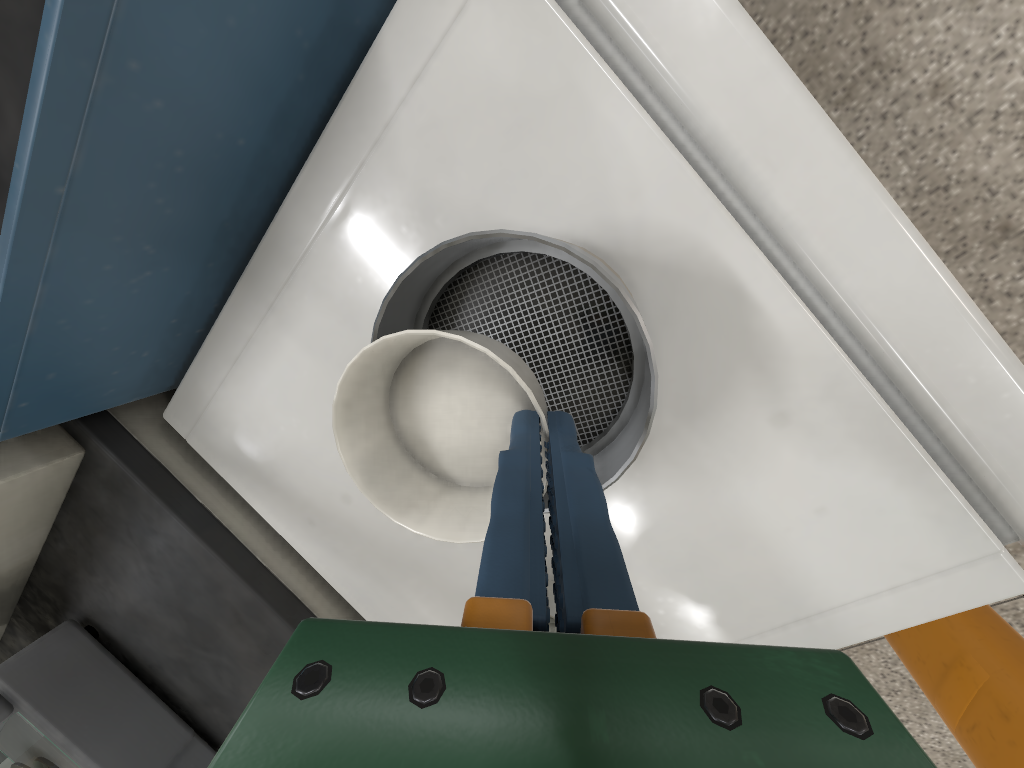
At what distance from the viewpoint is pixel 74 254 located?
0.780ft

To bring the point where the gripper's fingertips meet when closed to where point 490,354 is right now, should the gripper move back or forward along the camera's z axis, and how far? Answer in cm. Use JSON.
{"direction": "back", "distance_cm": 2.8}

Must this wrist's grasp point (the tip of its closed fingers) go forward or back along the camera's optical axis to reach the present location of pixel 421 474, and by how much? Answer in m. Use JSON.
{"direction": "forward", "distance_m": 0.034}

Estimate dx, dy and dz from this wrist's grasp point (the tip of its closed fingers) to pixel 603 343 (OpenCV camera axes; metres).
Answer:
(0.039, -0.043, 0.049)

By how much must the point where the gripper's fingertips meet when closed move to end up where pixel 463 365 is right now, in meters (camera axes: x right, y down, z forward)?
(-0.037, -0.028, 0.012)

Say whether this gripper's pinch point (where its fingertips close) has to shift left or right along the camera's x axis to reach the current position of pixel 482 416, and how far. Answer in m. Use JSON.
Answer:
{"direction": "left", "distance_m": 0.028}

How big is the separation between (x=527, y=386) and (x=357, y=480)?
9.7cm

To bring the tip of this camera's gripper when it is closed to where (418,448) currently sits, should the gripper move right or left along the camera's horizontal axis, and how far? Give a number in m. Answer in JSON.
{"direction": "left", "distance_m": 0.064}

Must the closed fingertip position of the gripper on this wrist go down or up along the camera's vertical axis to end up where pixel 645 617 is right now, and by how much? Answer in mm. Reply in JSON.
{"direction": "down", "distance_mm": 23}

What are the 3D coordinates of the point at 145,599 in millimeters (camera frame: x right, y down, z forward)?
(-436, 257, 445)

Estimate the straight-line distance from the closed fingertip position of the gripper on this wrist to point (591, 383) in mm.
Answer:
71

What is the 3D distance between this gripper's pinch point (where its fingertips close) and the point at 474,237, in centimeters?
9.1

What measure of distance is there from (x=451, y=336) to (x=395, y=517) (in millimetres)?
96

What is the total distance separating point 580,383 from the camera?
0.745 ft

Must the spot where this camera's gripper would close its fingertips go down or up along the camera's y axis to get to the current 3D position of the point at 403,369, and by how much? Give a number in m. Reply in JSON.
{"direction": "up", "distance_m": 0.027}

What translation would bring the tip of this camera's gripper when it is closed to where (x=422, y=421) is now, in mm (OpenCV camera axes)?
(-60, 0, 28)

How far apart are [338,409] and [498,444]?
76mm

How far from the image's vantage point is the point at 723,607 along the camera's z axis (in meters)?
0.303

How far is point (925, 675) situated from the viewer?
1.618ft

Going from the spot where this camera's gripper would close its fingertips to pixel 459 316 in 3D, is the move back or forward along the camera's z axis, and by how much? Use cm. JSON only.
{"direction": "forward", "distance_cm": 6.7}
